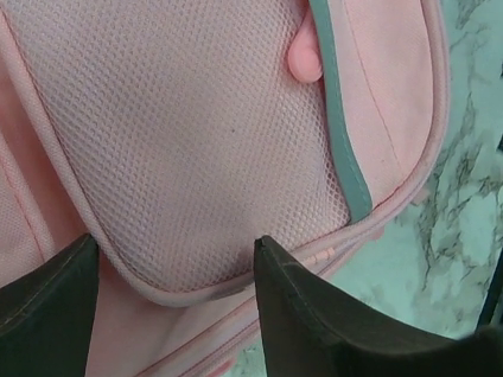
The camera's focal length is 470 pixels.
Q1. State the distance between the gripper fingertips and the bag at (48, 70). Report lengths in m. Leave out the unit.
A1. 0.066

